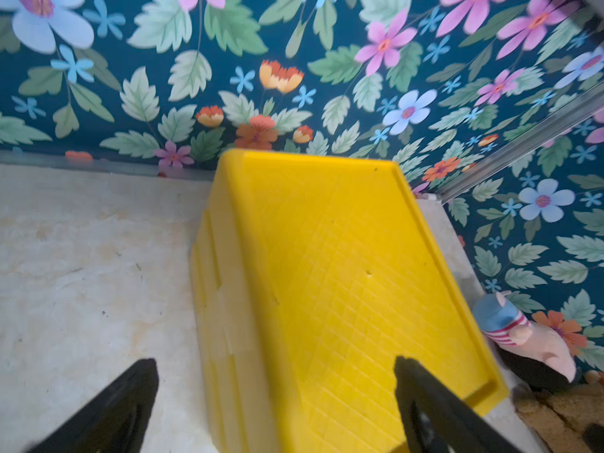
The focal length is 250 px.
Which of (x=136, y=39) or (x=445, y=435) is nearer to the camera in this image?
(x=445, y=435)

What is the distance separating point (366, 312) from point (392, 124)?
15.59 inches

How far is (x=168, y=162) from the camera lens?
400mm

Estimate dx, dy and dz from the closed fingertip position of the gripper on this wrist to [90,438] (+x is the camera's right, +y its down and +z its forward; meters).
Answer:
(-0.044, -0.001, -0.036)

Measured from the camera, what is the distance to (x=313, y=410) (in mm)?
136

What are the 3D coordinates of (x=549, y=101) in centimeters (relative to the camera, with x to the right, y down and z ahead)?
(48.2, -23.0, 54.4)

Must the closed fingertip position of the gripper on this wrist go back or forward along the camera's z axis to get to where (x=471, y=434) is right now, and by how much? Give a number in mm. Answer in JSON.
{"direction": "back", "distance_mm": 30}

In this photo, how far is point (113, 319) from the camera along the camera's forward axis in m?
0.278

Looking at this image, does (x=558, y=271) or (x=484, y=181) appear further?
(x=484, y=181)

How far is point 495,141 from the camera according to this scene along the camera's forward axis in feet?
2.046

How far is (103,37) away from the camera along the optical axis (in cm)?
24.0

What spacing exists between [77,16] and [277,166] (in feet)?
0.783

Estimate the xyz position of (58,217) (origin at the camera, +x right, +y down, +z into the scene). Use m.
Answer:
(-0.309, -0.011, 0.293)

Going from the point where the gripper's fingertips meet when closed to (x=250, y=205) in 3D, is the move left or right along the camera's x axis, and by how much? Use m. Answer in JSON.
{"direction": "left", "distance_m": 0.027}

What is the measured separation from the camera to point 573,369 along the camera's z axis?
0.499 metres

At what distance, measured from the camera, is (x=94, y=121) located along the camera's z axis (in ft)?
1.017

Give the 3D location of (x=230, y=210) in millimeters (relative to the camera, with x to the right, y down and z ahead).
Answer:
(-50, -10, 171)

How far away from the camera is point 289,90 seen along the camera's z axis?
1.173ft

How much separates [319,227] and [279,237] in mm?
35

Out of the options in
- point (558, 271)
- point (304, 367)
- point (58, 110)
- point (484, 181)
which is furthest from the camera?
point (484, 181)

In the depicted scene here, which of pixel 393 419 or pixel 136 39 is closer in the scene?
pixel 393 419

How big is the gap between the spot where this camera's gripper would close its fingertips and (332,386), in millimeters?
67

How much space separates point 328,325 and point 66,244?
13.08 inches

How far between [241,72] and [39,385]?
38.7 centimetres

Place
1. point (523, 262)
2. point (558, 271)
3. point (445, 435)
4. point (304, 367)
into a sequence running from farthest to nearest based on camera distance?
point (523, 262)
point (558, 271)
point (304, 367)
point (445, 435)

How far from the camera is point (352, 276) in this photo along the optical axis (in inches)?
7.27
